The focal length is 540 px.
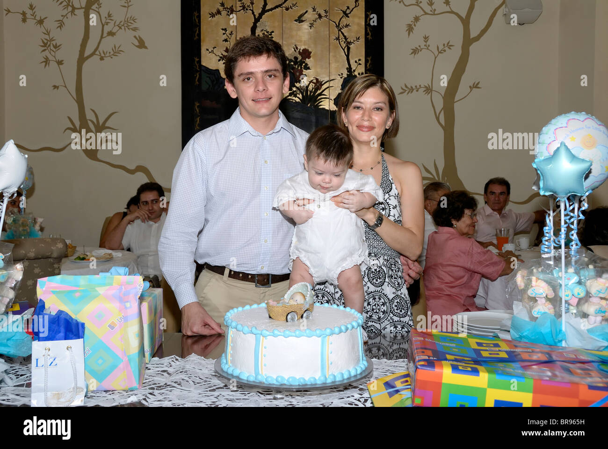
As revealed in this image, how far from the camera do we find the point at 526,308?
5.00 feet

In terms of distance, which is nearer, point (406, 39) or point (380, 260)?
point (380, 260)

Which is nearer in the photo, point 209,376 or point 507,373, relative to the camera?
point 507,373

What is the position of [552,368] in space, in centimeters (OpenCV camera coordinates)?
(55, 32, 120)

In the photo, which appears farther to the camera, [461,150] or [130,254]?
[461,150]

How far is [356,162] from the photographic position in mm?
2182

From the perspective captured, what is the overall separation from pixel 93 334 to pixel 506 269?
317 cm

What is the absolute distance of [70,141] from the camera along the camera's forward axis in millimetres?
5895

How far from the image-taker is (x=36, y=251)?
3.75m

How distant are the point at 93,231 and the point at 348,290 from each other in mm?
4648

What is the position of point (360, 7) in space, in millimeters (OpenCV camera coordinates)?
(602, -2322, 5742)

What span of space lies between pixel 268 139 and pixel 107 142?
13.8 ft

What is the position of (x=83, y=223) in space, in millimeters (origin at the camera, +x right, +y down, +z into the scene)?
(-2432, -13, 5926)

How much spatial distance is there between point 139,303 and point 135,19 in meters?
5.18

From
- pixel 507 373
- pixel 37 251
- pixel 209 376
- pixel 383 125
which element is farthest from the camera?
pixel 37 251

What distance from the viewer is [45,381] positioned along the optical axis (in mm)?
1236

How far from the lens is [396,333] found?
2006mm

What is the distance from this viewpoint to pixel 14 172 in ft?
4.44

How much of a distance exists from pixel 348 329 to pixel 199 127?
4.71 metres

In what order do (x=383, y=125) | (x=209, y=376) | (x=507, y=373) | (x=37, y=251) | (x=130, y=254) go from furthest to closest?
(x=130, y=254), (x=37, y=251), (x=383, y=125), (x=209, y=376), (x=507, y=373)

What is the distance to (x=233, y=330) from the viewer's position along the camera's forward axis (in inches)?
54.9

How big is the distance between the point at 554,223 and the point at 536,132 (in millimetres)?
2210

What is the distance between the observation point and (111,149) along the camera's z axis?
5.87 meters
